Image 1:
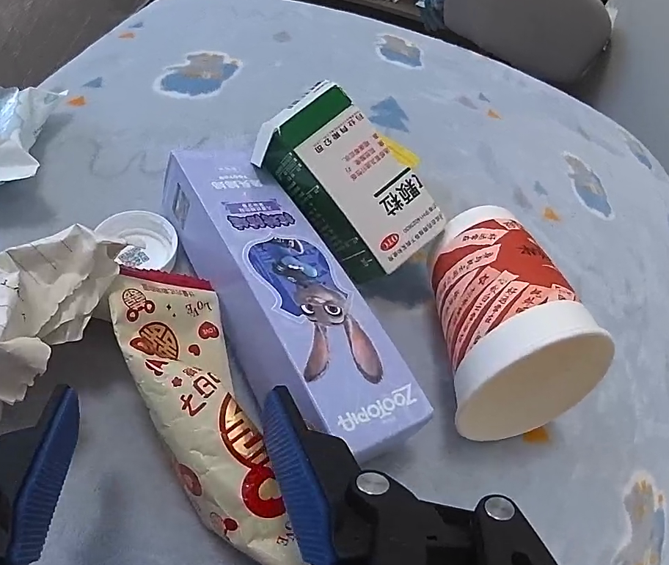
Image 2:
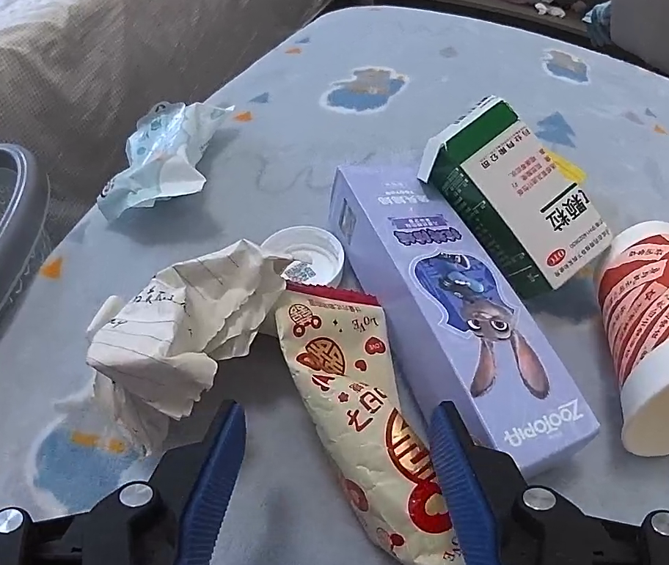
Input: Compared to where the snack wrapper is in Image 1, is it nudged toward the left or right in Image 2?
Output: right
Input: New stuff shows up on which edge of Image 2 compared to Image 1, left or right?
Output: left
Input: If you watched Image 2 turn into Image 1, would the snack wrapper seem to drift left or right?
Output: left
